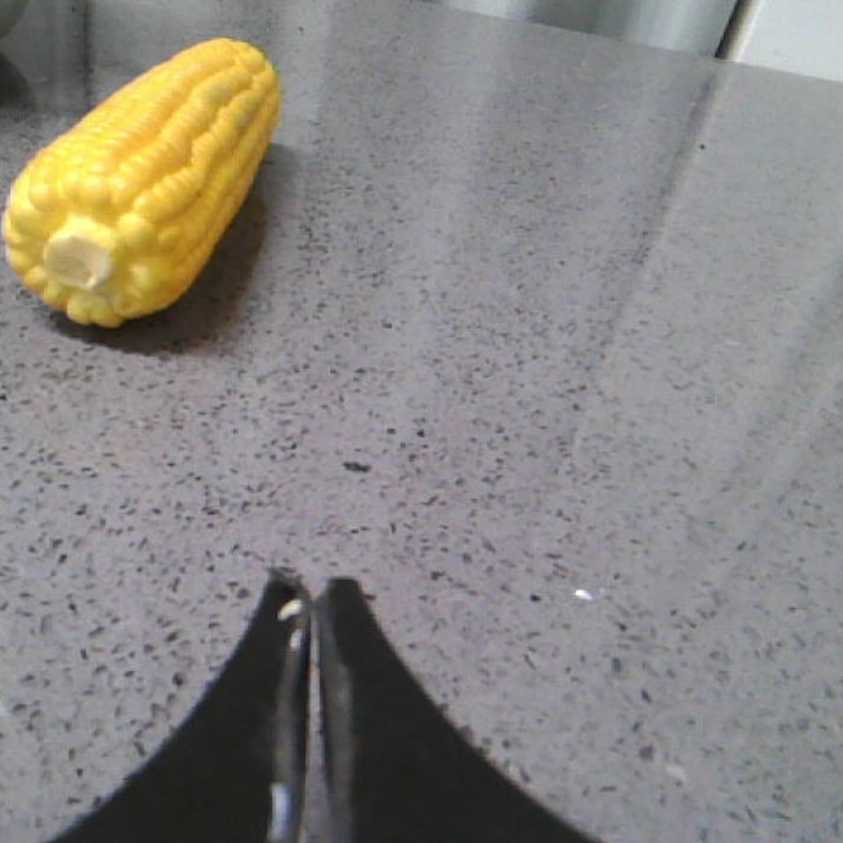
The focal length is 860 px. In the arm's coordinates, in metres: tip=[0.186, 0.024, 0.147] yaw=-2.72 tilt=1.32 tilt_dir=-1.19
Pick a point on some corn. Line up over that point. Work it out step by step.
Corn: at (122, 209)
Where the gripper would land: (288, 786)
Offset right in the picture ≈ -0.046 m
Offset up in the picture ≈ 0.115 m
Picture right, in the arm's axes = (cos(yaw), sin(yaw)) = (cos(-2.72), sin(-2.72)) = (-0.912, -0.409)
Picture up, in the arm's axes = (-sin(yaw), cos(yaw)) = (0.409, -0.912)
Move = offset right × picture right + offset up × picture up = -0.046 × (-0.912, -0.409) + 0.115 × (0.409, -0.912) = (0.089, -0.086) m
Target = tip + move = (0.186, 0.024) + (0.089, -0.086) = (0.275, -0.062) m
Distance to move = √(0.089² + (-0.086)²) = 0.124 m
Lined up already (within 0.02 m)? 0.124 ≥ 0.02, so no
